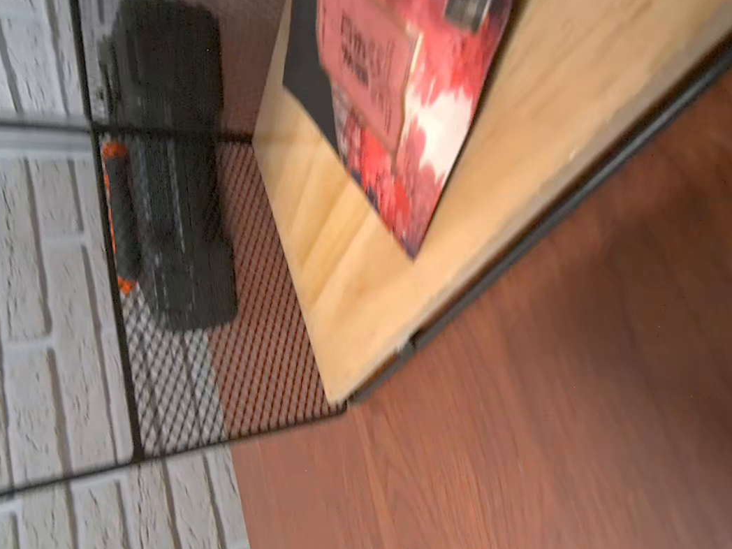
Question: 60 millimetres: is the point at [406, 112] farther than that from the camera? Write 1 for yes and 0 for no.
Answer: 1

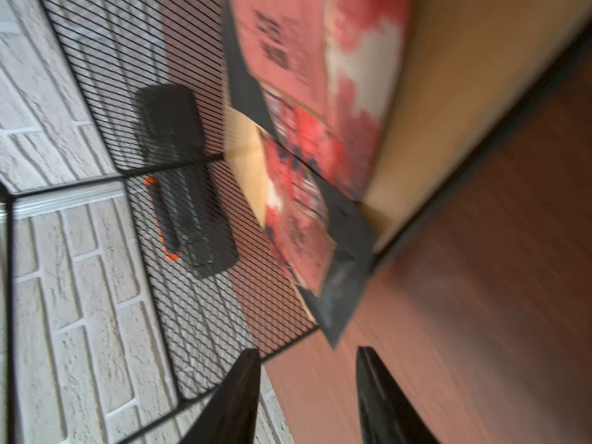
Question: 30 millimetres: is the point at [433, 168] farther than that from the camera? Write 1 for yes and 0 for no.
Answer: 1

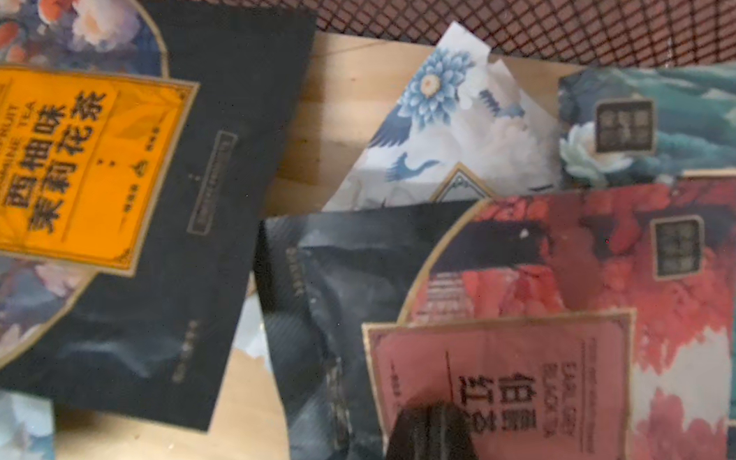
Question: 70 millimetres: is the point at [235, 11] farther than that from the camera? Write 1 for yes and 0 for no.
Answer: 1

